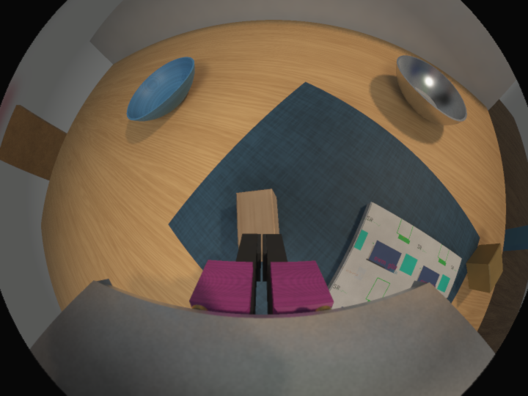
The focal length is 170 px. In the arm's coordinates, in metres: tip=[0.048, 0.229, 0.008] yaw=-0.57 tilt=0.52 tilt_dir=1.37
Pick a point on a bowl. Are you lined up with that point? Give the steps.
Bowl: at (420, 86)
Spot straight below the gripper: (266, 246)
Offset right in the image: about 0.246 m
Offset up in the image: about 0.215 m
Image right, in the arm's axes = (cos(yaw), sin(yaw)) = (cos(-0.57), sin(-0.57)) = (0.842, -0.540)
Image up, in the arm's axes = (-sin(yaw), cos(yaw)) = (0.540, 0.842)
Move = offset right * image right + offset up * image up = 0.246 * (0.842, -0.540) + 0.215 * (0.540, 0.842) = (0.323, 0.048) m
New position = tip + move = (0.048, 0.229) + (0.323, 0.048) = (0.371, 0.277) m
Length of the move = sqrt(0.323^2 + 0.048^2) = 0.327 m
Lined up (within 0.02 m)? 0.327 >= 0.02, so no
